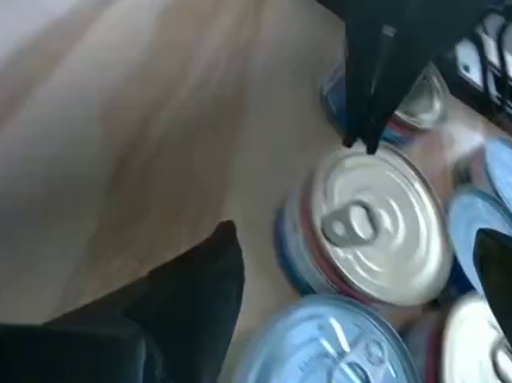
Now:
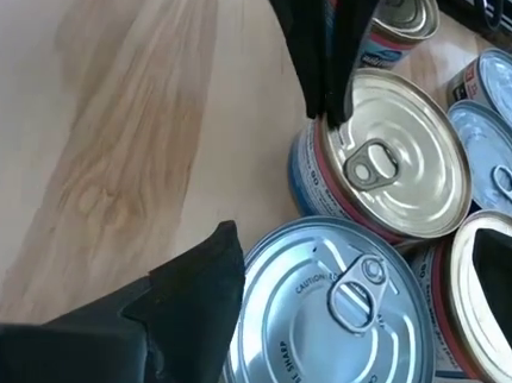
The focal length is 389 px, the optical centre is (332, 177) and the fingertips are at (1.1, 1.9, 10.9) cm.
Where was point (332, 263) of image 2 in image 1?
[336, 342]
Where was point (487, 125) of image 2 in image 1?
[489, 210]
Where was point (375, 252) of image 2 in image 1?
[376, 332]
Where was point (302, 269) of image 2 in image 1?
[307, 347]
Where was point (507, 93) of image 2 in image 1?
[510, 179]
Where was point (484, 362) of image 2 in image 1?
out of view
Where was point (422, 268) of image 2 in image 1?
[416, 349]
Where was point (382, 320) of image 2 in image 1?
out of view
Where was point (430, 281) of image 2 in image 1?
[425, 365]
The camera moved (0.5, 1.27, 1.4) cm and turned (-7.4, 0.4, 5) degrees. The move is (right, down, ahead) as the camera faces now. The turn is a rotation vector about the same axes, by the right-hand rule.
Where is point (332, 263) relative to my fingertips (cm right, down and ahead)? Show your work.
In image 1: (336, 342)
Lens distortion: small
With the camera's turn undone = (336, 342) rotated by (7.4, -0.4, -5) degrees = (345, 285)
Disparity in y = 285 - 263 = 22 px
Pixels from centre = 285 - 177 = 108 px
Depth = (focal length * move down - pixels from centre * move ahead) / disparity = (389 * 1.27 - 108 * 1.4) / 22 = (494.03 - 151.2) / 22 = 342.83 / 22 = 15.6 cm
Right of the camera = (x - centre x) * depth / focal length = (332 - 332) * 15.6 / 389 = 0.0 cm
Down from the camera = (y - centre y) * depth / focal length = (263 - 177) * 15.6 / 389 = 3.4 cm
From the fingertips = (right, down, depth) - fingertips = (0.0, 3.4, 15.6) - (1.1, 1.9, 10.9) = (-1.1, 1.5, 4.7) cm
Between the fingers? no
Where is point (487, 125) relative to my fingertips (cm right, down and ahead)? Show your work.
In image 1: (489, 210)
Lens distortion: small
With the camera's turn undone = (489, 210) rotated by (7.4, -0.4, -5) degrees = (486, 146)
Disparity in y = 146 - 125 = 21 px
Pixels from centre = 146 - 177 = -31 px
Depth = (focal length * move down - pixels from centre * move ahead) / disparity = (389 * 1.27 - (-31) * 1.4) / 21 = (494.03 - (-43.4)) / 21 = 537.43 / 21 = 25.6 cm
Right of the camera = (x - centre x) * depth / focal length = (487 - 332) * 25.6 / 389 = 10.2 cm
Down from the camera = (y - centre y) * depth / focal length = (125 - 177) * 25.6 / 389 = -3.4 cm
From the fingertips = (right, down, depth) - fingertips = (10.2, -3.4, 25.6) - (1.1, 1.9, 10.9) = (9.1, -5.3, 14.7) cm
Between the fingers? no
